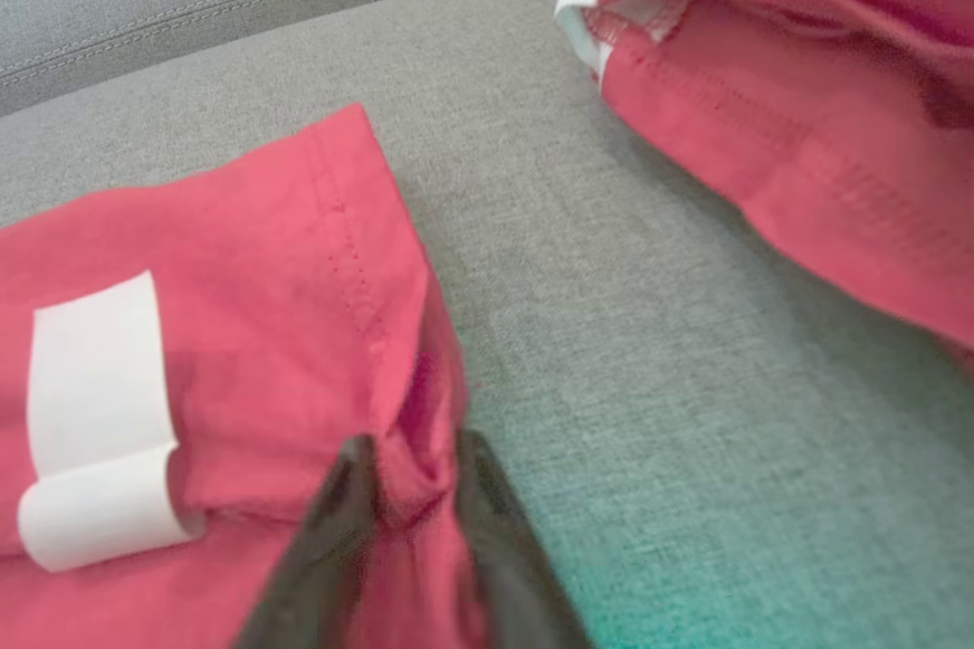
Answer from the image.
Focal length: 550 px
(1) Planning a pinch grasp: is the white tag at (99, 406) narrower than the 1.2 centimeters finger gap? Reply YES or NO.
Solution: NO
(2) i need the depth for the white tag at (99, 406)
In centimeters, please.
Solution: I'd say 9.5 centimeters.
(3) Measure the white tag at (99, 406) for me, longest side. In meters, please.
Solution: 0.049 meters end to end.
